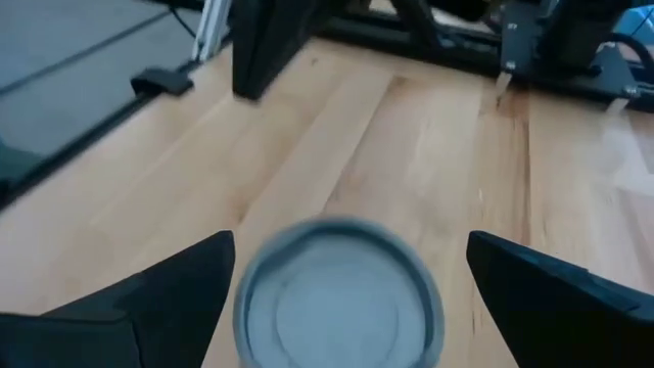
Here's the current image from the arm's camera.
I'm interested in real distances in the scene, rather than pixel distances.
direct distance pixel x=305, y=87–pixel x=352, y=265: 0.254 metres.
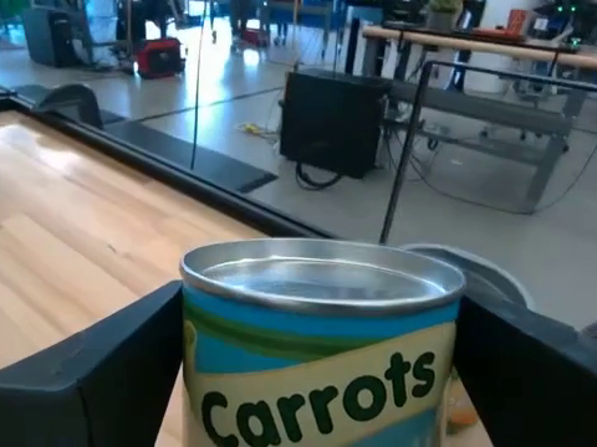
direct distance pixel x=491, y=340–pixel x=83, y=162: 0.504 metres.
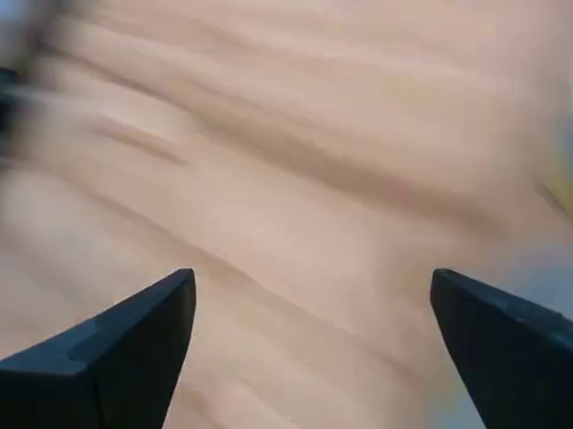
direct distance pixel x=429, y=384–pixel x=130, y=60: 0.473 metres.
